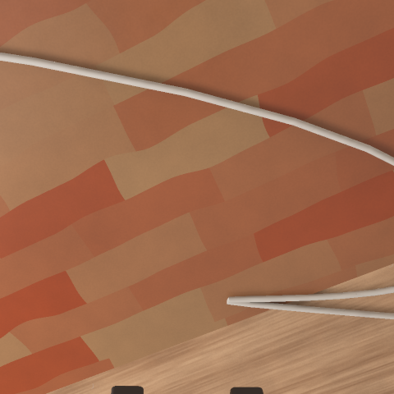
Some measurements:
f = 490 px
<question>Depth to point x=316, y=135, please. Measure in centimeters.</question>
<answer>22.4 centimeters</answer>
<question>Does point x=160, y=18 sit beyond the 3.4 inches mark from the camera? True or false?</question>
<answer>true</answer>
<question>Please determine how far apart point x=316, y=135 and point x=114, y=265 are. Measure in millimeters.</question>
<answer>115 millimeters</answer>
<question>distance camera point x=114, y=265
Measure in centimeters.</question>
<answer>24.6 centimeters</answer>
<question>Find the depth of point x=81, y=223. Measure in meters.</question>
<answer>0.233 meters</answer>
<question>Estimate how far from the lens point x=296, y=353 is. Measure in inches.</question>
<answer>11.2 inches</answer>
